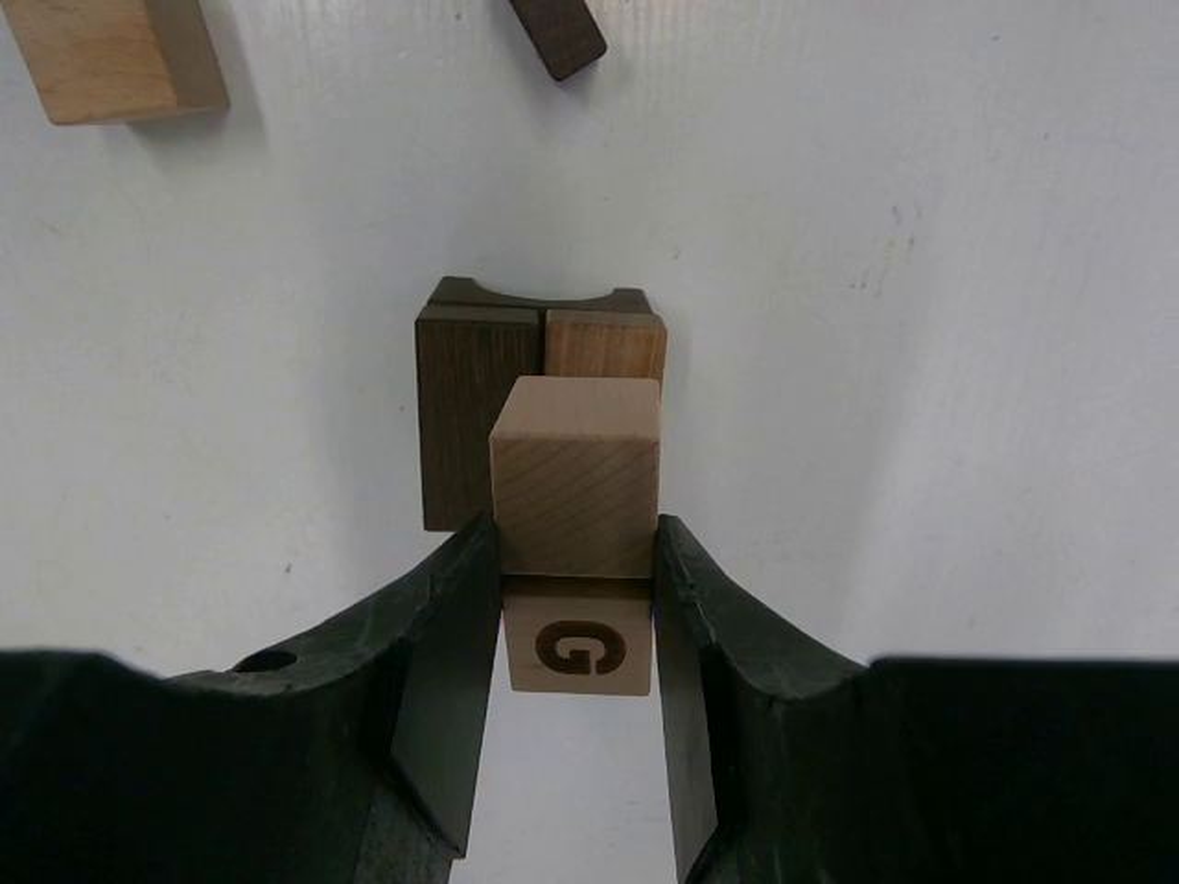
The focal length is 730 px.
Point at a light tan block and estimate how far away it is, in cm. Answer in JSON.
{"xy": [575, 441], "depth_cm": 12.5}
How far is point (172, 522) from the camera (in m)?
0.240
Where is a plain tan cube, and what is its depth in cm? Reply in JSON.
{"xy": [107, 59], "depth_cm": 15.7}
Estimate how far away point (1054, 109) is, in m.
0.202
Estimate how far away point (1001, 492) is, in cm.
25.5
